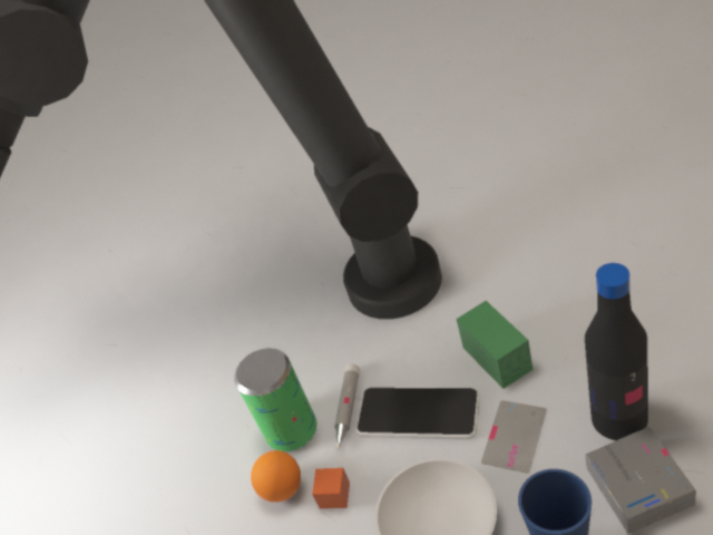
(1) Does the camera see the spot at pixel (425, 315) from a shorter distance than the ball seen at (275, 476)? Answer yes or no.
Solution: no
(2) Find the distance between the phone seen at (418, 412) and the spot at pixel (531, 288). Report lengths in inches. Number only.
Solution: 9.2
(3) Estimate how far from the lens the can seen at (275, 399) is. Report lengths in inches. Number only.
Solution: 38.3
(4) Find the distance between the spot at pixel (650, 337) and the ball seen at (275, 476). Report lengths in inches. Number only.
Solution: 18.2
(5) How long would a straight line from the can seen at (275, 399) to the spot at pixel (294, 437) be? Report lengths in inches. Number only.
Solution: 3.0
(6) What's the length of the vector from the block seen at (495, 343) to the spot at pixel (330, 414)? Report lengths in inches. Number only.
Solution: 8.6
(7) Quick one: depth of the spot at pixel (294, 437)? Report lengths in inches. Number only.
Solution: 40.3
